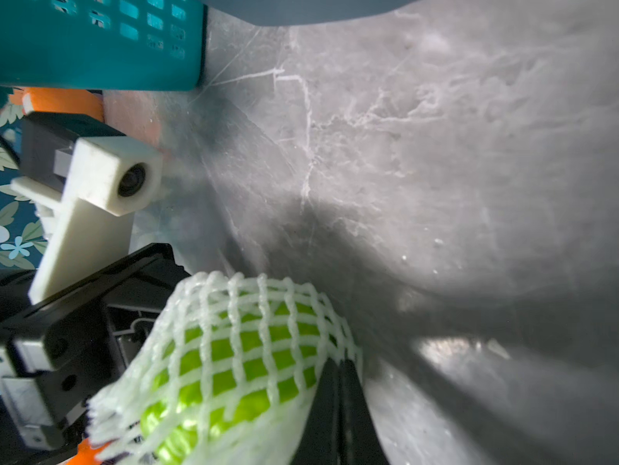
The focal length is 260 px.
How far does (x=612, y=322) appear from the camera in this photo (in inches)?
2.25

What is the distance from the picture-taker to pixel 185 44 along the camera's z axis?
18.6cm

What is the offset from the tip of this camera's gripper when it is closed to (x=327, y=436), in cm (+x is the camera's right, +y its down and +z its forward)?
(-0.5, -0.3, -3.3)

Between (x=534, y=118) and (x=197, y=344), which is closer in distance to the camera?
(x=534, y=118)

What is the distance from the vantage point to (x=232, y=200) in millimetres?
188

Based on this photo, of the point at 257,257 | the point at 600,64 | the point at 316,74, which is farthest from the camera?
the point at 257,257

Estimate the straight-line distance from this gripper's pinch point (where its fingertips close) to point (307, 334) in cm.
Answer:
1.7

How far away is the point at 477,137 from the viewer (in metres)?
0.074

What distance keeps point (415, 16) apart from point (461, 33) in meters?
0.018

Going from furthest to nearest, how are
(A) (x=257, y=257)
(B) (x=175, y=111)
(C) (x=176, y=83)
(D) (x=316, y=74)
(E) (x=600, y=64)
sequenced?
1. (B) (x=175, y=111)
2. (C) (x=176, y=83)
3. (A) (x=257, y=257)
4. (D) (x=316, y=74)
5. (E) (x=600, y=64)

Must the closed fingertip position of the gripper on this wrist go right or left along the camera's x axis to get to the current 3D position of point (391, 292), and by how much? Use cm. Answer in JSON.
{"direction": "right", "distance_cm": 2.4}

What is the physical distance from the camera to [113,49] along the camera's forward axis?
159 millimetres

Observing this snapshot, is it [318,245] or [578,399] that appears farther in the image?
[318,245]

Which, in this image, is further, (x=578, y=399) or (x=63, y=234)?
(x=63, y=234)

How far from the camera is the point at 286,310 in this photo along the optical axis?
0.333 ft

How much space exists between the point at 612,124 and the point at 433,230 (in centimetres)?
4.9

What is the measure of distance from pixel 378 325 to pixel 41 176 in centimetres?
16.3

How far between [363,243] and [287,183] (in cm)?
5.6

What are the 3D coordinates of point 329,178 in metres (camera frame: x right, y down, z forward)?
(0.010, -0.023, 0.119)

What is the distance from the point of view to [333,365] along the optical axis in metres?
0.089

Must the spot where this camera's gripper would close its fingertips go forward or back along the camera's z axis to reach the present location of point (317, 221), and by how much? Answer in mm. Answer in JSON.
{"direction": "forward", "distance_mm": 32}

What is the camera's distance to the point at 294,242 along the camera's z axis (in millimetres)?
141

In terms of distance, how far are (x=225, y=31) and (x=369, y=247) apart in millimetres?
169

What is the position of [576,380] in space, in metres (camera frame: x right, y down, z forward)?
(0.070, 0.037, 0.063)

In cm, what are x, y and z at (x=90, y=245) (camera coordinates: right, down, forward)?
(-11.6, 0.6, 15.0)

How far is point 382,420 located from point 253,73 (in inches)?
7.13

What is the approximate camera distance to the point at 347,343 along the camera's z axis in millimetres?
108
